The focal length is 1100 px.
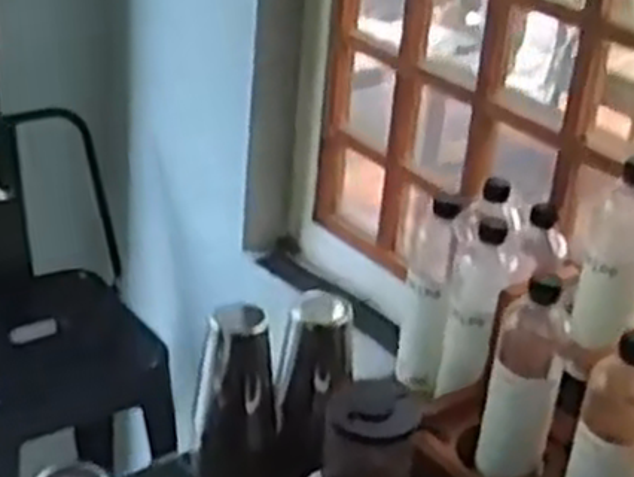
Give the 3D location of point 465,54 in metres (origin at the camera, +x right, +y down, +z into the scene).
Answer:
(0.178, -0.220, 1.313)

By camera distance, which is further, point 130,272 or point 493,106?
point 130,272

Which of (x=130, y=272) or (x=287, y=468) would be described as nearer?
(x=287, y=468)

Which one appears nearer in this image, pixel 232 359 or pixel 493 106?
pixel 232 359

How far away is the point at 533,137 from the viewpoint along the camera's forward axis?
1.24 meters

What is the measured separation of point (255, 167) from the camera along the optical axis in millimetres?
1594

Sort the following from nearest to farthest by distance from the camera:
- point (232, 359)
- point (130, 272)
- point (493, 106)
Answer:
point (232, 359), point (493, 106), point (130, 272)

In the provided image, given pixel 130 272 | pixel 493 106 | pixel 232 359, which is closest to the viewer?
pixel 232 359

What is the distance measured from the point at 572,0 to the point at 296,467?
1.893ft

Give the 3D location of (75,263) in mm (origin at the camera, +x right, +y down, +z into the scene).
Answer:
(-385, 39, 1770)

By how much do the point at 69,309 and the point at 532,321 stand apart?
960mm

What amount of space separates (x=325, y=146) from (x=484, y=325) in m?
0.51

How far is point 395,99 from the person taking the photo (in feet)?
4.72

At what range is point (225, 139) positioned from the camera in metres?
1.63

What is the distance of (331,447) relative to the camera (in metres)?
1.02

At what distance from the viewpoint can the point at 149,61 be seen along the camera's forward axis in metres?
1.74

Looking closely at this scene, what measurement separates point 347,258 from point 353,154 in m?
0.15

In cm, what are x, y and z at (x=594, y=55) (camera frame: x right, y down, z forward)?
(29.5, -19.4, 115.7)

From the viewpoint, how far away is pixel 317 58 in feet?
5.04

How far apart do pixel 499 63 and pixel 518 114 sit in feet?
0.23

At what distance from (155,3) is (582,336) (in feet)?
3.00

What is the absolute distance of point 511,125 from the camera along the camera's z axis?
4.143 ft

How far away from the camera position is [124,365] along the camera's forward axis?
1917mm
